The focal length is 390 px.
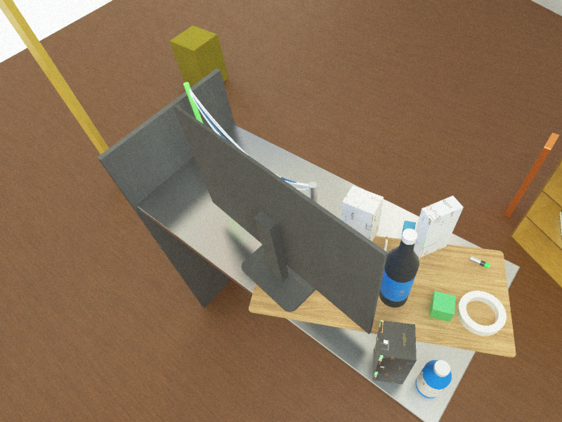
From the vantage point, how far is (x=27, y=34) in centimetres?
181.3

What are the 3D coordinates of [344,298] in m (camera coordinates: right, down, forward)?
(0.147, 0.202, 0.892)

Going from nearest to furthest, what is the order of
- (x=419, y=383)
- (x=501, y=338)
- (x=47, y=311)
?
(x=419, y=383), (x=501, y=338), (x=47, y=311)

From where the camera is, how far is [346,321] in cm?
102.7

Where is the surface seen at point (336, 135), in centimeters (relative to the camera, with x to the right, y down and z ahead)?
(39.2, -53.6, 274.6)

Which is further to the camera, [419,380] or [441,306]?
[441,306]

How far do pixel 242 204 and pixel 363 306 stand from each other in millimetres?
400

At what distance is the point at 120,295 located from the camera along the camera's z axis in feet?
7.160

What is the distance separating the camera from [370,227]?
3.520ft

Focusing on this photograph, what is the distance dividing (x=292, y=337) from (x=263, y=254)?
920 mm

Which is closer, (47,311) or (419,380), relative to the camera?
(419,380)

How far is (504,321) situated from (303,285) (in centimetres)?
51.1

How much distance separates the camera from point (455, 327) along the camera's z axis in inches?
38.78

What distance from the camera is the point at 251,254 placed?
3.843ft

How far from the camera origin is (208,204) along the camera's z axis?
1322 mm

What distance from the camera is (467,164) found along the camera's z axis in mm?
2455

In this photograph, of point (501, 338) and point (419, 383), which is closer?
point (419, 383)

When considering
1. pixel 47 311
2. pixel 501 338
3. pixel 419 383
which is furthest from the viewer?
pixel 47 311

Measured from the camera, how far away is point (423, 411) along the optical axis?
0.884 meters

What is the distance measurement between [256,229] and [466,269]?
594mm

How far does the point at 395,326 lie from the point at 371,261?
21.8 cm

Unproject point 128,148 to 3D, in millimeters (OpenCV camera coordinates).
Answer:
(-481, -199, 1222)

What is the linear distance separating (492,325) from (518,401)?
39.85 inches
